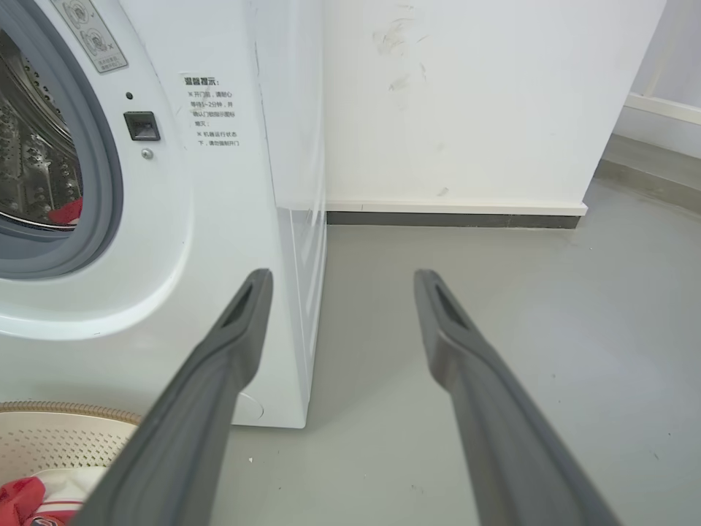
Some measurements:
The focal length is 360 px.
Looking at the spot at pixel column 352, row 55 and the spot at pixel column 664, row 115, the camera sits closer to the spot at pixel column 352, row 55.
Measured in 3D, the distance from the spot at pixel column 352, row 55 to the spot at pixel column 31, row 161 is 62.6 cm.
The camera is separated from the spot at pixel column 131, row 104 by 26.1 cm.
Measured from the camera, the spot at pixel column 31, row 161 is 55.3 cm away.
